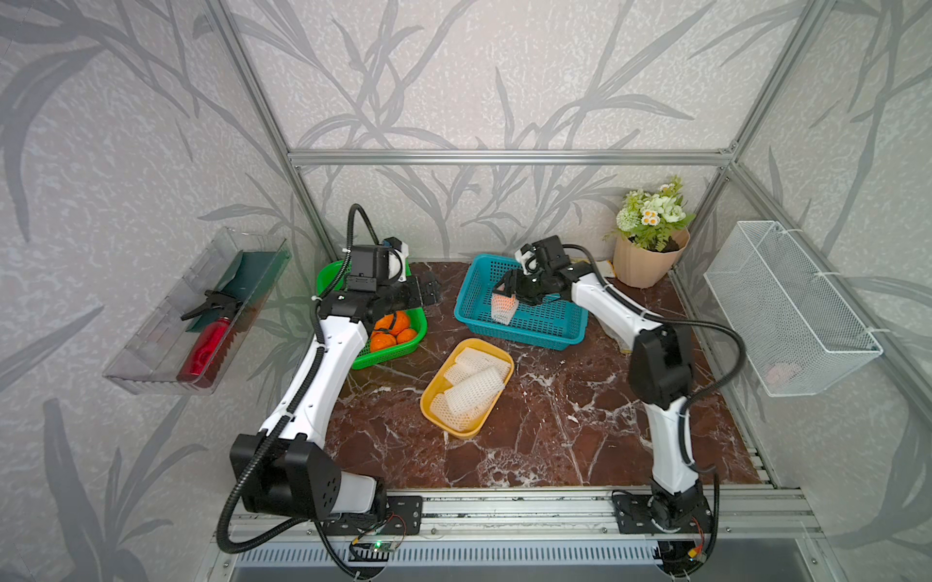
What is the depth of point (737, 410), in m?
0.950
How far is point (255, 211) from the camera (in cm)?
86.9
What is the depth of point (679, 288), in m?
1.187
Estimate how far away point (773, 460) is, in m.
0.861
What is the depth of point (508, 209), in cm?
111.8
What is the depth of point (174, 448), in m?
0.649
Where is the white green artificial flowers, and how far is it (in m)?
(654, 219), 0.884 m
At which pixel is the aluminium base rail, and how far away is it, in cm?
(572, 534), 73.7 cm
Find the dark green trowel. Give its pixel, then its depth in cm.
(259, 273), 69.9 cm
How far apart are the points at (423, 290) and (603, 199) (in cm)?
68.1
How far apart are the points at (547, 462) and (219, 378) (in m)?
0.674
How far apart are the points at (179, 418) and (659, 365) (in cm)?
85.4
